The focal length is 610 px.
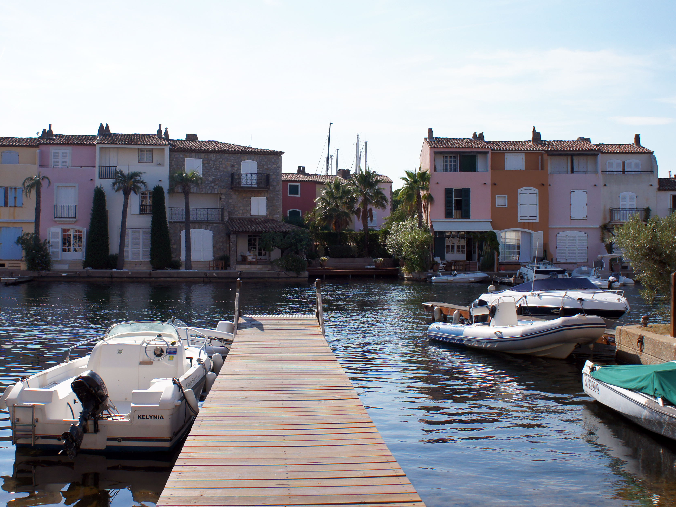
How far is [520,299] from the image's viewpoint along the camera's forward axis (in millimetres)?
19763

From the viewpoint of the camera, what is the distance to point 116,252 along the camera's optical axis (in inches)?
1682

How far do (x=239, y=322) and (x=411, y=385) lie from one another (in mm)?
4966

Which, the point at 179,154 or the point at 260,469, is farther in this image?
the point at 179,154

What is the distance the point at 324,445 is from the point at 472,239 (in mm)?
41506

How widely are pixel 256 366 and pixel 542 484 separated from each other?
16.3 ft

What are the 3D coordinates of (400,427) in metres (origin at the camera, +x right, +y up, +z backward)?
(0.98, -2.75, -9.74)

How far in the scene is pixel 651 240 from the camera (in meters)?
14.8

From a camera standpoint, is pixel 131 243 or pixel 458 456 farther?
pixel 131 243

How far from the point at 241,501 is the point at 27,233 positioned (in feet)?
137

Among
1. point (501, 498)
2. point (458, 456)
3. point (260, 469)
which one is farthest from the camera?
point (458, 456)

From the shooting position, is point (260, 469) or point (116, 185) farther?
point (116, 185)

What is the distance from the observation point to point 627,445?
356 inches

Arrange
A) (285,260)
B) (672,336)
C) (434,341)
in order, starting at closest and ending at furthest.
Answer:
1. (672,336)
2. (434,341)
3. (285,260)

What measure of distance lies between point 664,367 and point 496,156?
39462 mm

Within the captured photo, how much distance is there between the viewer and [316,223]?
48.1m

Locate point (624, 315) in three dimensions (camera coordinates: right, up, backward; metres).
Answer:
(10.29, -2.22, -22.74)

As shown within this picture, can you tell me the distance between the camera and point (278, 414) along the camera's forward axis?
25.5ft

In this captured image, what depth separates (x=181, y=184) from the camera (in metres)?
42.9

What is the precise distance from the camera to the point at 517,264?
148ft

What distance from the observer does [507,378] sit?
13.5 m

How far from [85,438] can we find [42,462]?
27.4 inches

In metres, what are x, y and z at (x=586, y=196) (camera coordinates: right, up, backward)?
(18.65, 4.29, -47.34)
